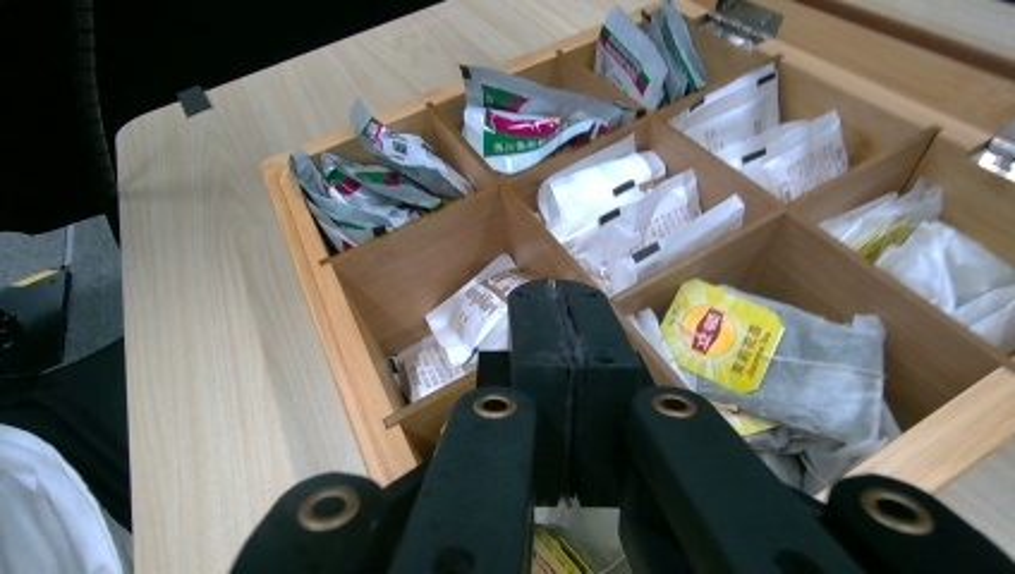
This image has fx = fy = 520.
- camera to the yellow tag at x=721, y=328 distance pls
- 156 mm
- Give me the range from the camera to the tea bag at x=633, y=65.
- 229 mm
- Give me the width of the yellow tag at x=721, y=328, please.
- 32 mm
